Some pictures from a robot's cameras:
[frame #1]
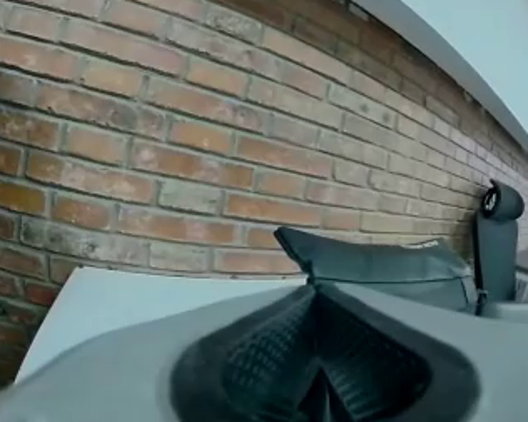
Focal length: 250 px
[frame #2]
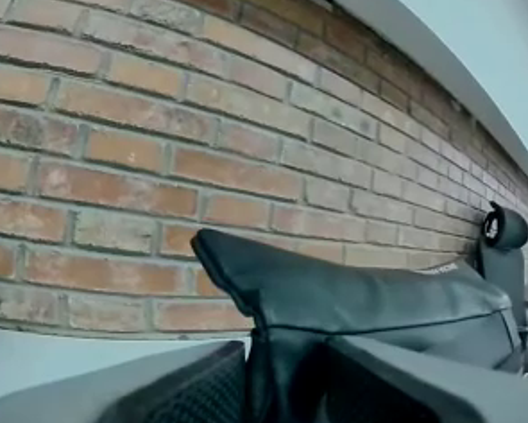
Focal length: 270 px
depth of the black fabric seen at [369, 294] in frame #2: 123 millimetres.
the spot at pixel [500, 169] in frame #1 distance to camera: 920 millimetres.
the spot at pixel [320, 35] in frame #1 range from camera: 471 millimetres.
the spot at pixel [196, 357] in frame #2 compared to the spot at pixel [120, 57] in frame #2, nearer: The spot at pixel [196, 357] in frame #2.
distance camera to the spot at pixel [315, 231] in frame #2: 508 millimetres.
